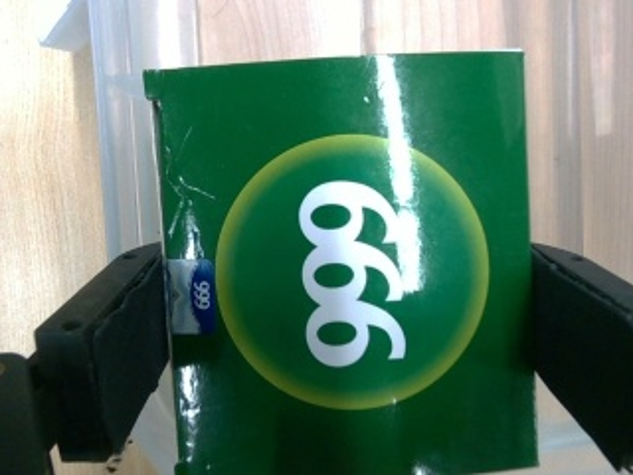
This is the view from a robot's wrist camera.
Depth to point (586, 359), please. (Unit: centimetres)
7.4

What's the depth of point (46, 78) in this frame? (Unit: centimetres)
18.4

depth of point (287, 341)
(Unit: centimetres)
8.2

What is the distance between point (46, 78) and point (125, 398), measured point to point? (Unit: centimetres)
17.2

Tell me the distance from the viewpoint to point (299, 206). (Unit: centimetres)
8.0

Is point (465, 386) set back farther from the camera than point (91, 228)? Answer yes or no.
no

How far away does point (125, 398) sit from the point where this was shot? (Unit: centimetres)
7.1

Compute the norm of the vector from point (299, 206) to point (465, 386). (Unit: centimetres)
4.8

